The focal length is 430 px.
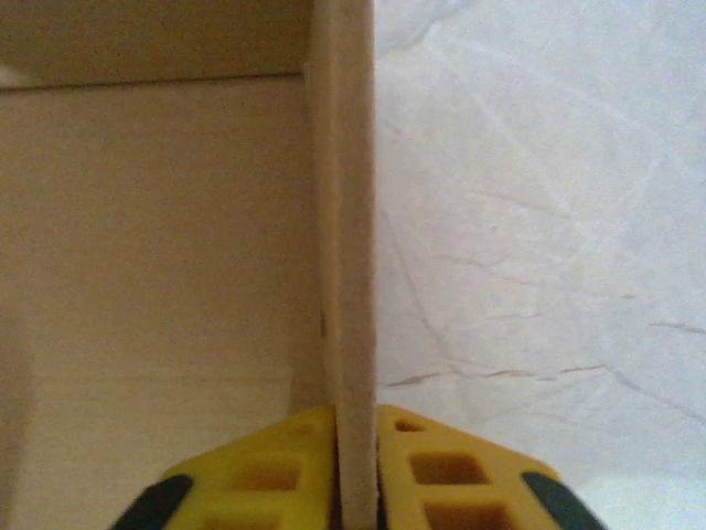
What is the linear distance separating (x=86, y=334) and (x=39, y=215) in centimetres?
3.1

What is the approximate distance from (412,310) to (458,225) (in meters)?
0.023

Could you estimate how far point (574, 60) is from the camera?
0.330 feet

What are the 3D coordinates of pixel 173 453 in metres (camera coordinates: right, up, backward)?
(-0.044, -0.047, -0.108)

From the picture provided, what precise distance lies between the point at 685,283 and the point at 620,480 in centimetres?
5.0

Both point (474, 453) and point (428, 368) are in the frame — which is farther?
point (428, 368)

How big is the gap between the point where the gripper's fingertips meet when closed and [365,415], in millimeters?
38

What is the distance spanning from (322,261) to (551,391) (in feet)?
0.209

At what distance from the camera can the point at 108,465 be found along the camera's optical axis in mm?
109

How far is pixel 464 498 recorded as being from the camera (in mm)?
58

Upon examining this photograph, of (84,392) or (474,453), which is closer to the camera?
(474,453)

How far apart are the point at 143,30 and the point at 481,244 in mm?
85

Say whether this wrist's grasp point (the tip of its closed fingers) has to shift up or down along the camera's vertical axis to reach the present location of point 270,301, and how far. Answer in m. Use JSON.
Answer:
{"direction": "up", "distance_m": 0.027}

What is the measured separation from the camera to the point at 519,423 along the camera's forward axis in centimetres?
10.5

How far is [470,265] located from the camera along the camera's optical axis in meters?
0.104

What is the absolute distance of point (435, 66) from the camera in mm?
103

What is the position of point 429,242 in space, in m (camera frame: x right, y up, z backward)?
(0.020, 0.006, -0.105)

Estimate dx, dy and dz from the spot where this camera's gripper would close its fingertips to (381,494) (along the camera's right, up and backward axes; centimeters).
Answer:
(0.3, 0.2, 3.0)

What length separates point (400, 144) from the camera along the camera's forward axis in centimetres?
10.4

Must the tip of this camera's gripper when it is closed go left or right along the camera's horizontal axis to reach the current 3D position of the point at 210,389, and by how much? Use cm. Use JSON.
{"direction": "left", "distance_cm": 3.5}

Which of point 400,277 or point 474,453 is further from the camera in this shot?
point 400,277

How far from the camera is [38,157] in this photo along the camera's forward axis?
105mm

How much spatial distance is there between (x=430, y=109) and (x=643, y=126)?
0.050 m

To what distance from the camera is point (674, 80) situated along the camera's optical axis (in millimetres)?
100

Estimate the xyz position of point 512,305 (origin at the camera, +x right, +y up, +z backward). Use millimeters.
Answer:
(40, -9, -104)
